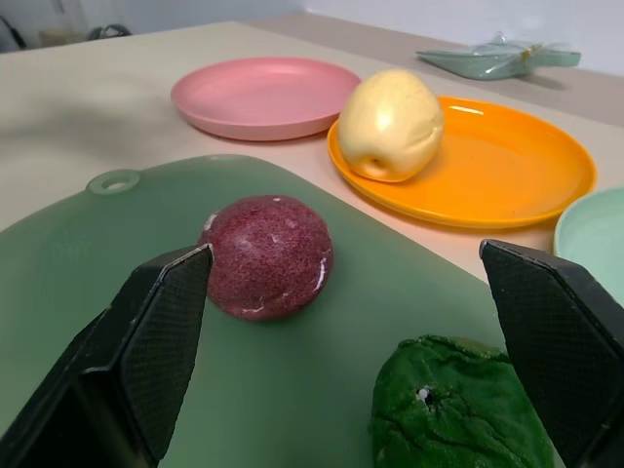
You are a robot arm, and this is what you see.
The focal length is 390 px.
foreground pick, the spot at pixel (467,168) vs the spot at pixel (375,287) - the spot at pixel (375,287)
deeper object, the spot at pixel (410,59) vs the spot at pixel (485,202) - the spot at pixel (410,59)
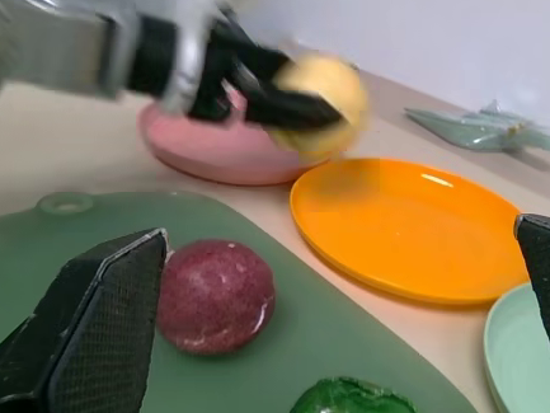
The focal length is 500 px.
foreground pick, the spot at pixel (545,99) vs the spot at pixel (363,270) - the spot at pixel (363,270)
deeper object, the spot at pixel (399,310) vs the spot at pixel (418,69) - the spot at pixel (418,69)
